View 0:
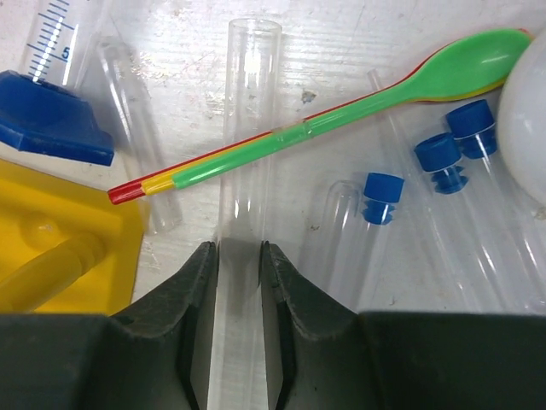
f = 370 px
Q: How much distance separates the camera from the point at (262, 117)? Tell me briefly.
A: Somewhere near 0.139 metres.
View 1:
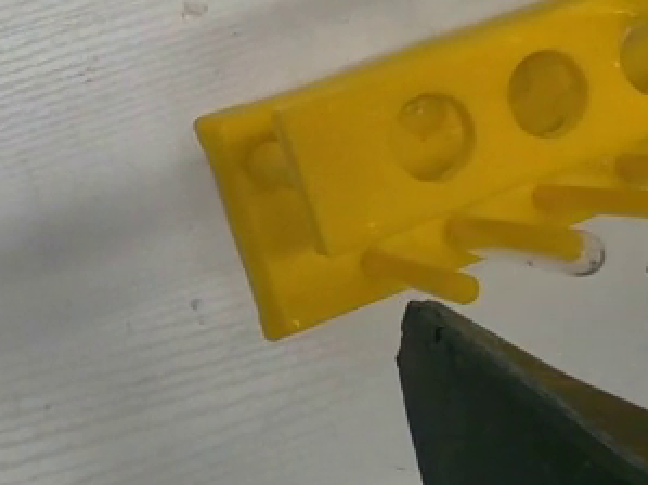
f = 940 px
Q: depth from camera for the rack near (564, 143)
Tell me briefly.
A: About 0.248 metres.
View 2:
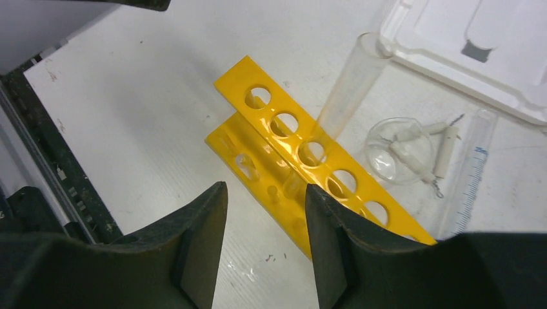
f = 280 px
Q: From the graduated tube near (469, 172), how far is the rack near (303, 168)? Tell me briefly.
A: The distance is about 0.183 metres.
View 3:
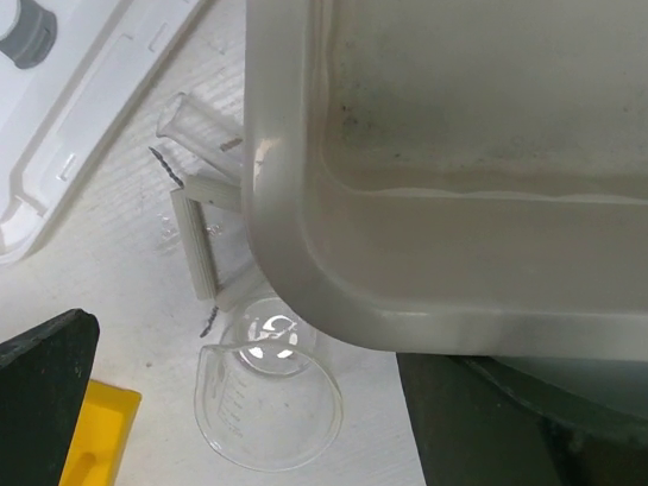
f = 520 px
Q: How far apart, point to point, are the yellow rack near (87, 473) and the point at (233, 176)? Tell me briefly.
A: The distance is about 0.181 metres.
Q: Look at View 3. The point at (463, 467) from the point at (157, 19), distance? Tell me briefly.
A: Roughly 0.208 metres in a straight line.
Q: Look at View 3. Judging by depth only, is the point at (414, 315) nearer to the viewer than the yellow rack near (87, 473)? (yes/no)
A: yes
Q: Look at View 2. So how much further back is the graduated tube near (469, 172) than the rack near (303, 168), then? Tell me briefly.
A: 0.063 metres farther.
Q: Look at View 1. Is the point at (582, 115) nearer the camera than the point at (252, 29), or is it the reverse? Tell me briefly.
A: The point at (582, 115) is closer to the camera.
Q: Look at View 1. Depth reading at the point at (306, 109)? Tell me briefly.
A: Roughly 0.228 metres.
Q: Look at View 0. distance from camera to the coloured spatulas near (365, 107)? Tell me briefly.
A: Maybe 0.125 metres.
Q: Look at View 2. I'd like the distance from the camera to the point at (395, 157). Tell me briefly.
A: I'd estimate 0.297 metres.
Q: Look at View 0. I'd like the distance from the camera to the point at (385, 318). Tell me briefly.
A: Looks like 0.034 metres.
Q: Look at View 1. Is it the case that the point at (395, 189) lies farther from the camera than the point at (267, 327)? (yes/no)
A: no
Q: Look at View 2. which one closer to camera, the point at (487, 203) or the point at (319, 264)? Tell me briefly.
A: It's the point at (319, 264).
